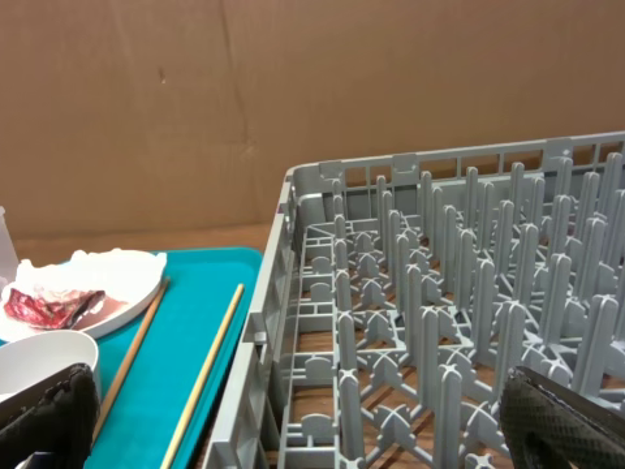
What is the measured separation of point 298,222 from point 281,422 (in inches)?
11.30

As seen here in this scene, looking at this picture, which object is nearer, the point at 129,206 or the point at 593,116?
the point at 593,116

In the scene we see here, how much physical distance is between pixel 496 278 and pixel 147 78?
0.507 meters

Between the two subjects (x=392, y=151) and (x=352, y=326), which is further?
(x=392, y=151)

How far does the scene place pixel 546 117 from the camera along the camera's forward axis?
0.558m

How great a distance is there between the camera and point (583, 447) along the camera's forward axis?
0.231ft

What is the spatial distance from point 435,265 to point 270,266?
0.241 m

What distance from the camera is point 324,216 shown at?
579 millimetres

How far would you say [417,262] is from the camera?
17.93 inches

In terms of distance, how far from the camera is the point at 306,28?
53.1cm

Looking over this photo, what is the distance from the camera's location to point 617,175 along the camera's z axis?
0.492m

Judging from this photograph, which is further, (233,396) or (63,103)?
(63,103)

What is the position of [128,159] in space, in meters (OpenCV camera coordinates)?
(-0.281, -0.114, 0.630)

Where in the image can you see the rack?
(496, 300)

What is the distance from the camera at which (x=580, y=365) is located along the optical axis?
10.98 inches

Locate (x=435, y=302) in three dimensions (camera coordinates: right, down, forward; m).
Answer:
(0.118, 0.066, 0.411)

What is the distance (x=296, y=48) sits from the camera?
54.3 cm

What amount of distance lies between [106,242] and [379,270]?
1.447 ft
